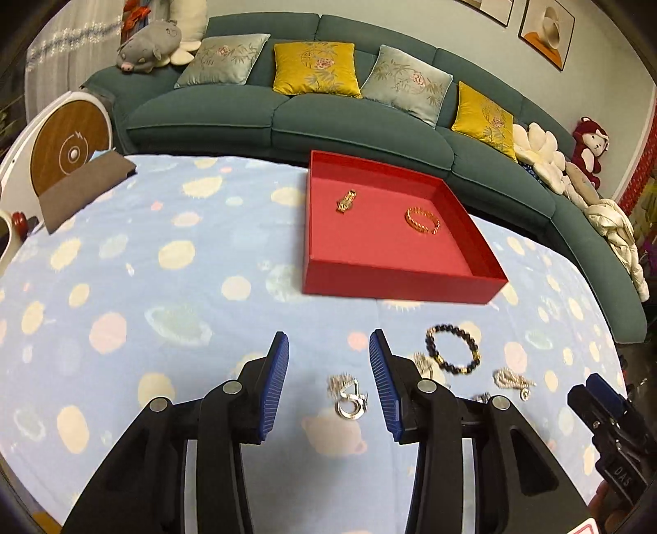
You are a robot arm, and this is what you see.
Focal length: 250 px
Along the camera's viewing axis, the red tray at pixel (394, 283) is 23.9 cm out.
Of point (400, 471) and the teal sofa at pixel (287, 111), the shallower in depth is point (400, 471).
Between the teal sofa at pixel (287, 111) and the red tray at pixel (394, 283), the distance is 83.7 cm.
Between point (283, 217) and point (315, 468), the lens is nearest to point (315, 468).
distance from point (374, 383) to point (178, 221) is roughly 29.1 cm
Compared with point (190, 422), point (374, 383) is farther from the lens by 13.7 cm.
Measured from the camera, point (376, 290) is 24.7 cm away.
